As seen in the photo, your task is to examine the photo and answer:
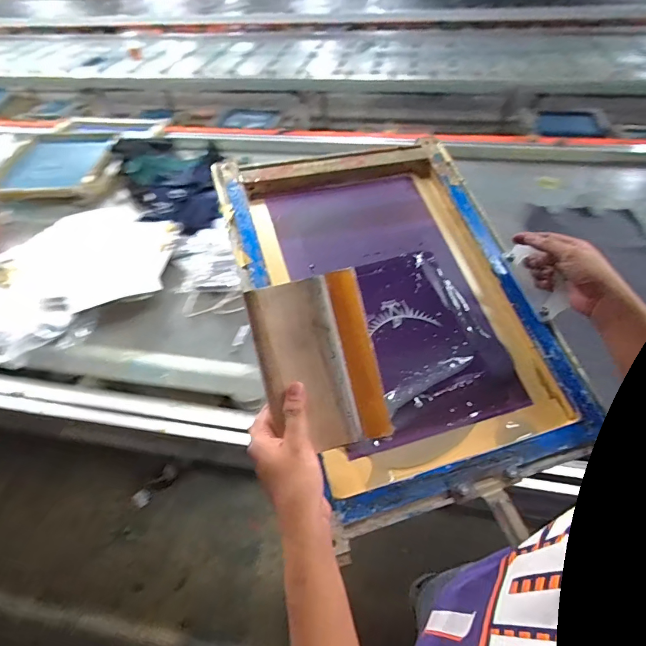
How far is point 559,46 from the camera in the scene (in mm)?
2231

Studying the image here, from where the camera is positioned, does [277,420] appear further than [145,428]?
No

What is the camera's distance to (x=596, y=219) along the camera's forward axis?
4.105 ft

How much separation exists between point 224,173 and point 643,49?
2530mm

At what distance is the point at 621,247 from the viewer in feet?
3.77

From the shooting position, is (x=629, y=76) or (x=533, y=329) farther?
(x=629, y=76)

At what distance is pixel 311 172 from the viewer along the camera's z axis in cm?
66.5

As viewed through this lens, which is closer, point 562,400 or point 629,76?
point 562,400

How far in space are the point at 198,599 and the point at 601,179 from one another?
1825 millimetres

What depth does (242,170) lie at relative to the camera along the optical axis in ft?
2.15

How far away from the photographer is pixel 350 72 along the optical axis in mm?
2192

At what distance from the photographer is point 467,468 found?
1.536 feet

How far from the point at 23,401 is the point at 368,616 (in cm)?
103.2

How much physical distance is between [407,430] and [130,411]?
62.5 cm

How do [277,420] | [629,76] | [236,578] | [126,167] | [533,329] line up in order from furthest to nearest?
1. [629,76]
2. [126,167]
3. [236,578]
4. [533,329]
5. [277,420]

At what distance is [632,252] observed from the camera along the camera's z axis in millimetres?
1129

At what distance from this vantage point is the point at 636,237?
1167 millimetres

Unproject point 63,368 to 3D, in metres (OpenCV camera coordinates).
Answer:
(-0.608, 0.107, 0.994)

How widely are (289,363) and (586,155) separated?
1.55 m

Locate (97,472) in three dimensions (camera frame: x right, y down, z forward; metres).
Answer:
(-0.824, 0.545, 1.547)

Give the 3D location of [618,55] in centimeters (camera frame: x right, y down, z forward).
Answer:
(151.5, -137.1, 217.0)

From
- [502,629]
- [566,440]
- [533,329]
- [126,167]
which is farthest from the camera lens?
[126,167]

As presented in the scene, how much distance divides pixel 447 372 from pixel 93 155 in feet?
5.85
